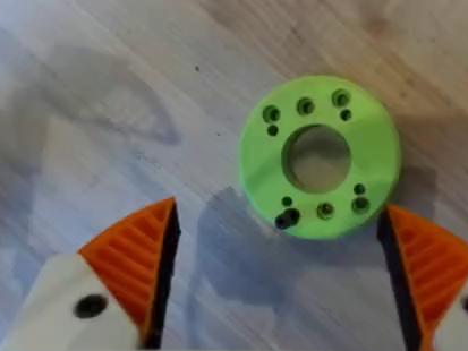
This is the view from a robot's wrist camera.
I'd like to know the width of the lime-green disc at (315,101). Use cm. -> 8.6cm
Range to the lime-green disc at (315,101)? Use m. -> 0.219m
